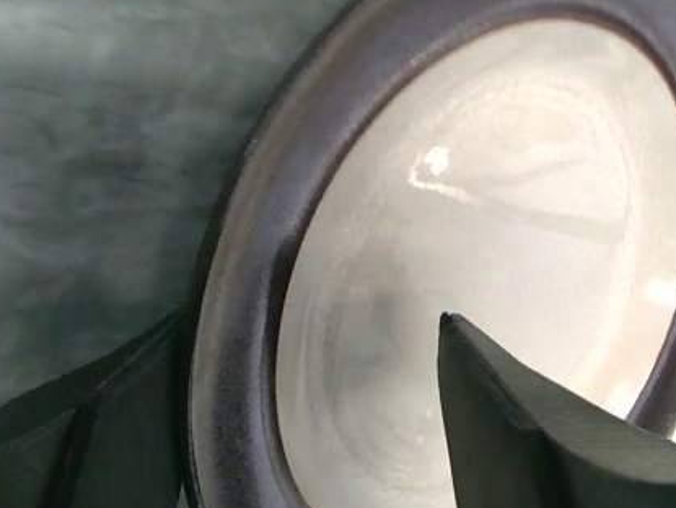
Operator: I want to know how far the surface at (x=505, y=482) is from the camera. Answer in centimetres.
Robot: 8.6
Operator: The surface at (x=642, y=207) or the surface at (x=175, y=49), which one's closer?
Robot: surface at (x=175, y=49)
Operator: Between the surface at (x=240, y=440) and the surface at (x=479, y=394), which is at greater depth?
Robot: surface at (x=240, y=440)
Operator: Estimate how far from the lens the surface at (x=504, y=25) is. Answer in centimetres.
Robot: 15.1
Operator: Along the viewing direction, how far away is the surface at (x=181, y=406) (centimetres)?
Robot: 12.9
Operator: How far do you reckon the surface at (x=479, y=394) is from the surface at (x=505, y=482) (centimetres)?
Robot: 1.8
Operator: I want to know how far the surface at (x=175, y=49) is from the surface at (x=181, y=406). Answer in centimetres.
Robot: 7.4
